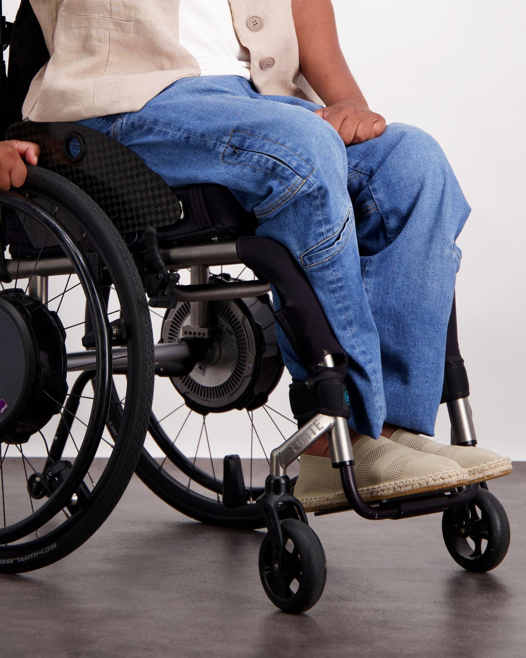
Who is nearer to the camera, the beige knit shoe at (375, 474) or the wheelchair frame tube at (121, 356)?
the beige knit shoe
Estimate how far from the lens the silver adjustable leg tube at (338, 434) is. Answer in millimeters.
about 1574 mm
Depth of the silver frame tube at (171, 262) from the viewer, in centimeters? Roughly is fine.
about 173 cm
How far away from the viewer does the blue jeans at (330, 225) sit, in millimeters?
about 1571 mm
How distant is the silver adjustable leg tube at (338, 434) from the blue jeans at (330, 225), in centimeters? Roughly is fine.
about 28 cm
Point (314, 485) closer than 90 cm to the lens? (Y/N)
N
